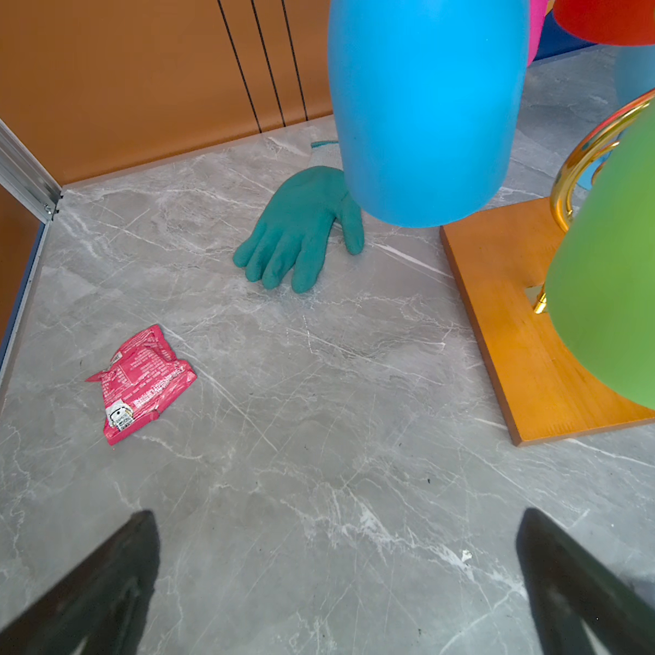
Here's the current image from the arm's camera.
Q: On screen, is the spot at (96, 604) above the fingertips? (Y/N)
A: N.
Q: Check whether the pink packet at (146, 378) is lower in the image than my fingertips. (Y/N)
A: N.
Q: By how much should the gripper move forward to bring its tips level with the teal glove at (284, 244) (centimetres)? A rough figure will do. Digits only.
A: 32
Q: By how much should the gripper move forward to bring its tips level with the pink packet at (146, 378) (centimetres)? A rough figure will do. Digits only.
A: 22
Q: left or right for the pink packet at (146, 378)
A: left
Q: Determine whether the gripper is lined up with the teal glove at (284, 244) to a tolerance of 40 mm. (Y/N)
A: N.
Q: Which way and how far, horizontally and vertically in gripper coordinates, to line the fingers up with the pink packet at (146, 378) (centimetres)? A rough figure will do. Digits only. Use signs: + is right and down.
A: -17, 11
